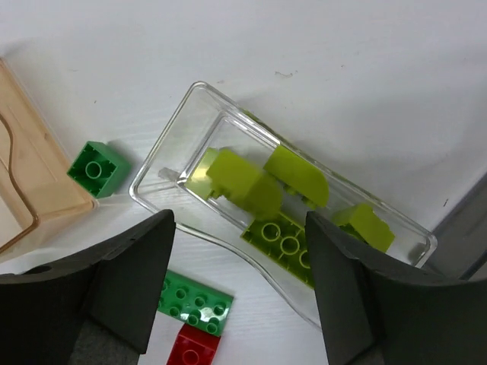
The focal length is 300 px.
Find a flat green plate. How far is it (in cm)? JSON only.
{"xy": [194, 302], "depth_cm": 22.9}
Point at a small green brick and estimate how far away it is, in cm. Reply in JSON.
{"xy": [95, 169], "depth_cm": 22.9}
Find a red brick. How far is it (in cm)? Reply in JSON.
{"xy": [192, 348], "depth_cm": 22.4}
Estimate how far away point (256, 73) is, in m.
0.23
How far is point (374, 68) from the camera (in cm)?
21.5
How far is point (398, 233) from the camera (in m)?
0.22
